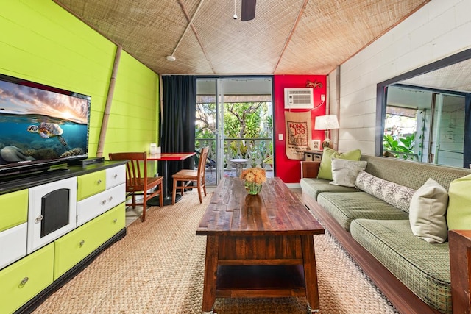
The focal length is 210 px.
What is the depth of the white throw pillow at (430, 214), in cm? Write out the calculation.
Opposite edges: (429, 178), (428, 242)
Actual size ~ 39.7 cm
Size in pixels = sqrt((429 - 428)**2 + (242 - 178)**2) = 64 px
Depth = focal length * actual size / size in pixels = 210 * 39.7 / 64 = 130.3 cm
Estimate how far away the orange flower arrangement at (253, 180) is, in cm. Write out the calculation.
Opposite edges: (253, 167), (253, 195)
Actual size ~ 25.6 cm
Size in pixels = 195 - 167 = 28 px
Depth = focal length * actual size / size in pixels = 210 * 25.6 / 28 = 192.0 cm
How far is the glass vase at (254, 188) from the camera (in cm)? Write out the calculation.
Opposite edges: (244, 185), (262, 185)
Actual size ~ 16.8 cm
Size in pixels = 262 - 244 = 18 px
Depth = focal length * actual size / size in pixels = 210 * 16.8 / 18 = 196.0 cm
